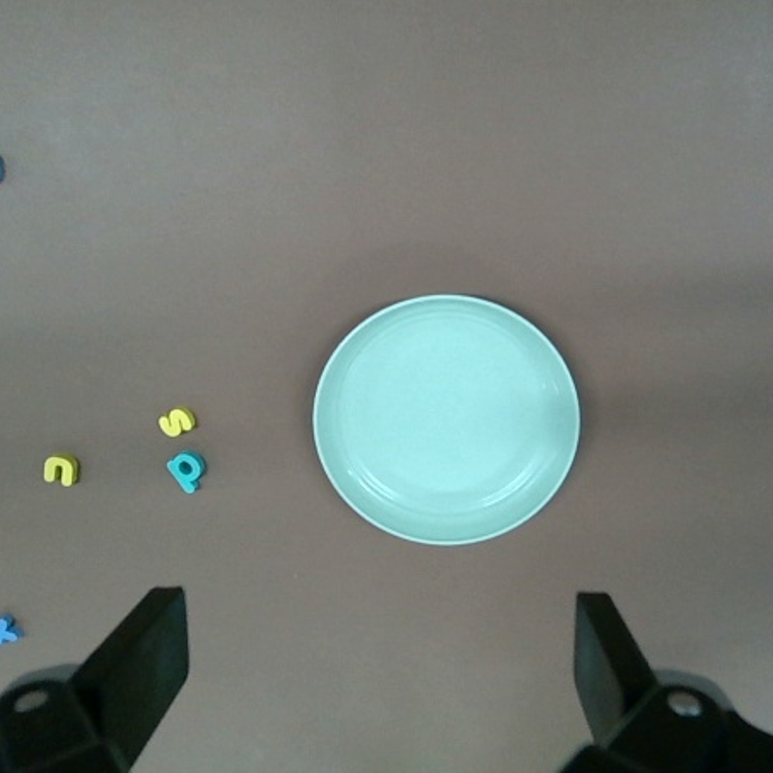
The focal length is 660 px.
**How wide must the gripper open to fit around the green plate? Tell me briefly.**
About 0.197 m.

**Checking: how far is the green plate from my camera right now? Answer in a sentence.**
It's roughly 0.511 m from the lens.

